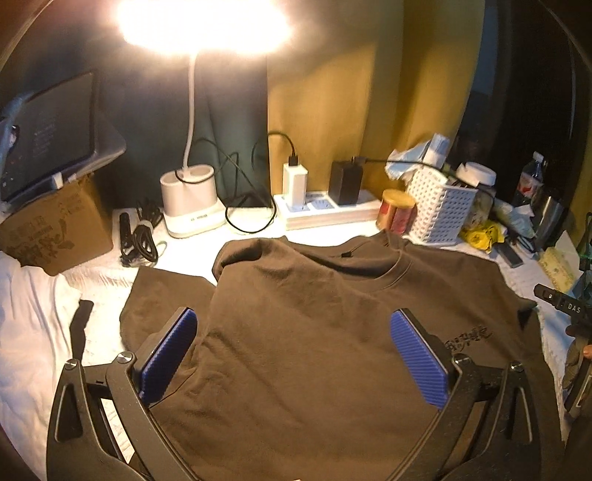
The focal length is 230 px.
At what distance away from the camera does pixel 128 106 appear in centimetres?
22.2

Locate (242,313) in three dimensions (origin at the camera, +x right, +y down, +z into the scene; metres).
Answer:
(-0.050, 0.065, 0.204)

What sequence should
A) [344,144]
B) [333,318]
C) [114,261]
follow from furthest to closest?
[344,144] → [114,261] → [333,318]

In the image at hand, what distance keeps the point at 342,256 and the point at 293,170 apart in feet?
0.484

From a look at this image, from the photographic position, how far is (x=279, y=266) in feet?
0.781

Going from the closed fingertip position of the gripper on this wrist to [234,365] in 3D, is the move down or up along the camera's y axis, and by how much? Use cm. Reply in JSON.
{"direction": "down", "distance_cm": 7.1}

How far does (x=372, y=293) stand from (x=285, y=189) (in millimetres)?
209

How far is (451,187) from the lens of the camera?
269 mm

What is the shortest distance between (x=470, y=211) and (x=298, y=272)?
329mm

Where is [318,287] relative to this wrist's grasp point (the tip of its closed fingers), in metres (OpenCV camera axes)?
(0.025, 0.011, 0.105)

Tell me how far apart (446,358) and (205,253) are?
29.2 cm

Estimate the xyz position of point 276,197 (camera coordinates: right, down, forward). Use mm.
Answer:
(-32, -78, 373)

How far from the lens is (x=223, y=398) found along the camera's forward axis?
0.150 metres

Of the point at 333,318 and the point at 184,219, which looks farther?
the point at 184,219

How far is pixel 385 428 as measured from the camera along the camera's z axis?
0.138 meters

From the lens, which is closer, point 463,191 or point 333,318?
point 333,318

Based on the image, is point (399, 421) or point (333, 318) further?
point (333, 318)

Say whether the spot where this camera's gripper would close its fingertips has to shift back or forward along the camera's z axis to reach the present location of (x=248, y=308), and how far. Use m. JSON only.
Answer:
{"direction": "forward", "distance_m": 0.078}

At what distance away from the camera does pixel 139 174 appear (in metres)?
0.311

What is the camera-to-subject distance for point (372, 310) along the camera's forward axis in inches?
9.11

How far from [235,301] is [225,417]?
0.111 meters

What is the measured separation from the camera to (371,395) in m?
0.164

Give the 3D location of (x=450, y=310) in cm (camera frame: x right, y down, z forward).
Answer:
(19.9, 8.5, 23.3)

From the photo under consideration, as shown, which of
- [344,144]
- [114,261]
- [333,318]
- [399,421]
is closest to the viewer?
[399,421]

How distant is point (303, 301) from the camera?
23.0 cm

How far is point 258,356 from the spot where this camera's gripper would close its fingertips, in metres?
0.091

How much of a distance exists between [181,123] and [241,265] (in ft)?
0.766
